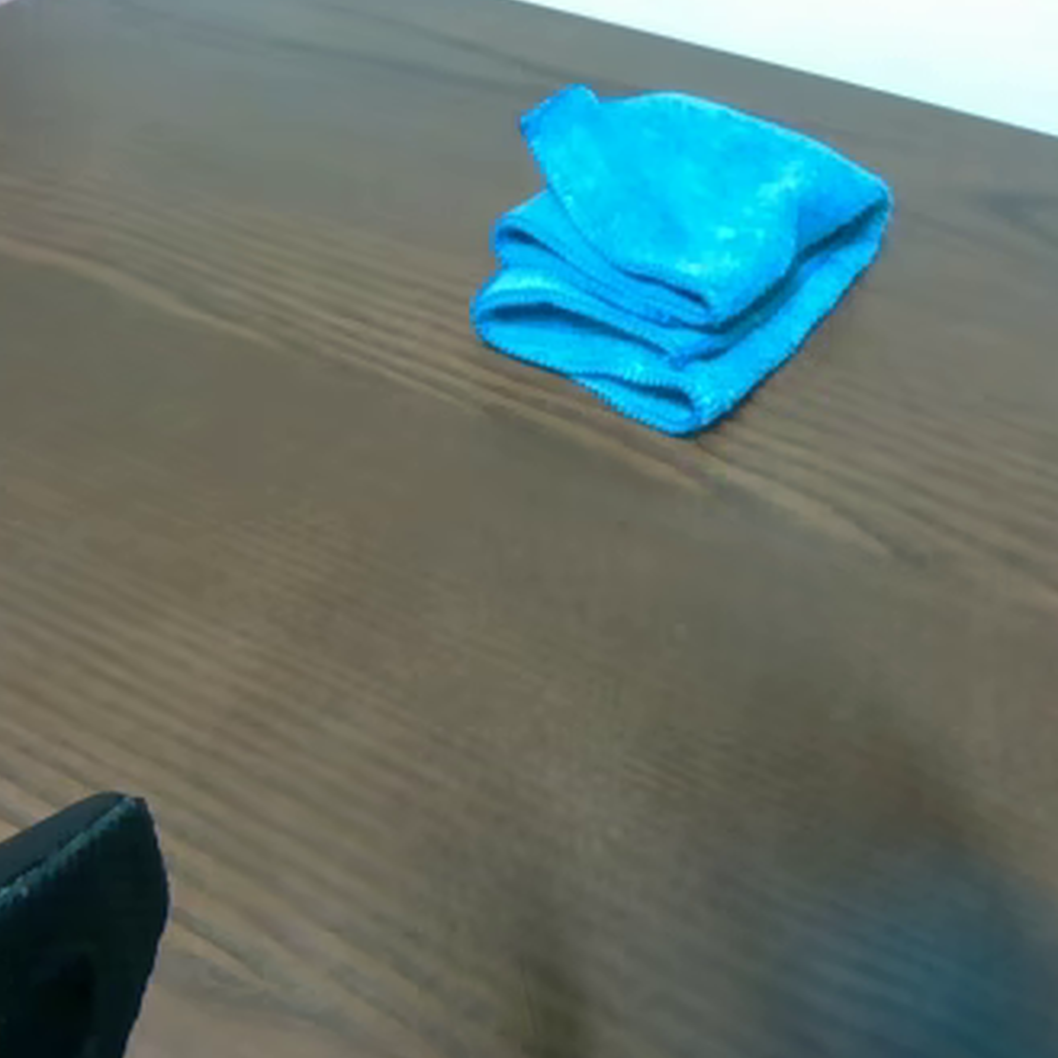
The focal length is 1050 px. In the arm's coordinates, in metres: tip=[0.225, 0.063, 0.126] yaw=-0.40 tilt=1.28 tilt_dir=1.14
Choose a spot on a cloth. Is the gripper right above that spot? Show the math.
Cloth: at (693, 242)
Going straight down, the gripper lands: below the image
Offset right in the image: about 0.033 m
Offset up in the image: about 0.284 m
Image right, in the arm's axes = (cos(yaw), sin(yaw)) = (cos(-0.40), sin(-0.40)) = (0.921, -0.389)
Image up, in the arm's axes = (-sin(yaw), cos(yaw)) = (0.389, 0.921)
Move = offset right * image right + offset up * image up = 0.033 * (0.921, -0.389) + 0.284 * (0.389, 0.921) = (0.141, 0.249) m
New position = tip + move = (0.225, 0.063) + (0.141, 0.249) = (0.366, 0.312) m
Length of the move = sqrt(0.141^2 + 0.249^2) = 0.286 m
Lined up (within 0.02 m)? 0.286 >= 0.02, so no
